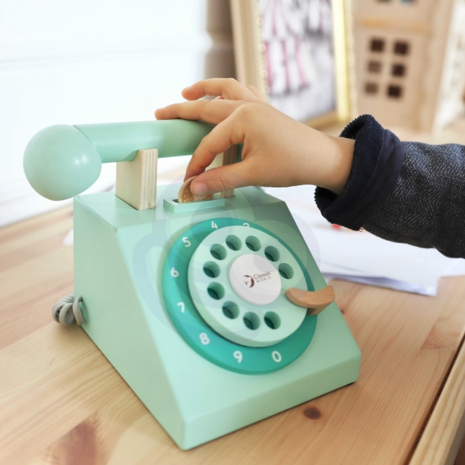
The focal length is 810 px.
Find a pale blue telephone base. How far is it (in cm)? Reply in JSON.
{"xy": [154, 337], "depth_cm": 41.8}
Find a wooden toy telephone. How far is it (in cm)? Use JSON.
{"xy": [190, 283], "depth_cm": 43.8}
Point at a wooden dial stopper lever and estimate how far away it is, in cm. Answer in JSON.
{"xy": [311, 299], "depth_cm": 45.9}
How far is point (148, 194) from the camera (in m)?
0.47
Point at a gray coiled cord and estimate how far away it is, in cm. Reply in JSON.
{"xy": [68, 311], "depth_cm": 49.1}
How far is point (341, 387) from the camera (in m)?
0.46
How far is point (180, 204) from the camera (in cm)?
47.2
